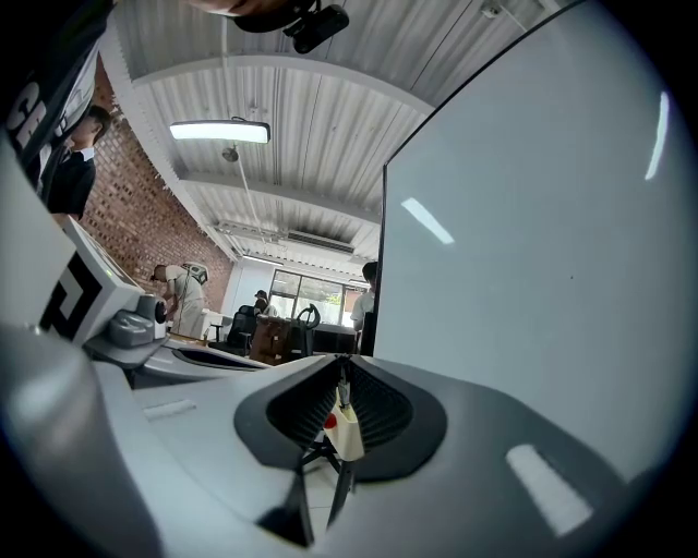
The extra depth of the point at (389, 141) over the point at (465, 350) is 1.20 m.
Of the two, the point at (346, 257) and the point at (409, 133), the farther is the point at (346, 257).
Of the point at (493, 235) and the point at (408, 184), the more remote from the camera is the point at (408, 184).
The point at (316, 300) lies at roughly 4.31 m from the camera.
